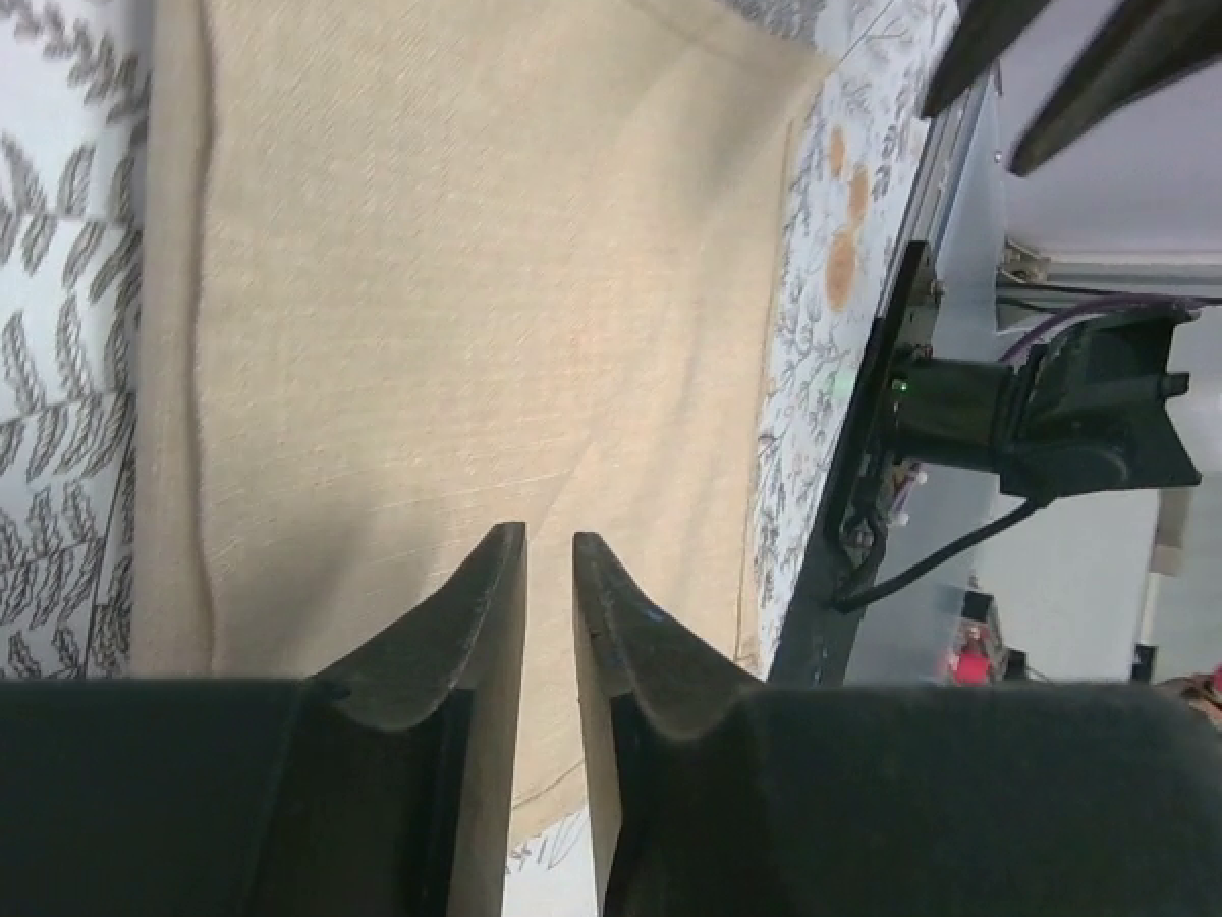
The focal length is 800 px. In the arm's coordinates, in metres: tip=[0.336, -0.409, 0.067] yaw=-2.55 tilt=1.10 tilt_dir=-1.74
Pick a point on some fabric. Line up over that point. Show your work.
Fabric: at (491, 208)
Where the gripper would land: (381, 508)
Error right in the picture: about 0.035 m
Error up in the picture: about 0.067 m
Picture right, in the arm's axes = (cos(yaw), sin(yaw)) = (cos(-2.55), sin(-2.55)) = (-0.830, -0.558)
Picture up, in the arm's axes = (-sin(yaw), cos(yaw)) = (0.558, -0.830)
Move = error right * picture right + error up * picture up = 0.035 * (-0.830, -0.558) + 0.067 * (0.558, -0.830) = (0.008, -0.075) m
New position = tip + move = (0.336, -0.409) + (0.008, -0.075) = (0.344, -0.484) m
Length of the move = sqrt(0.008^2 + (-0.075)^2) = 0.075 m
Lined up already (within 0.02 m)? 0.075 >= 0.02, so no
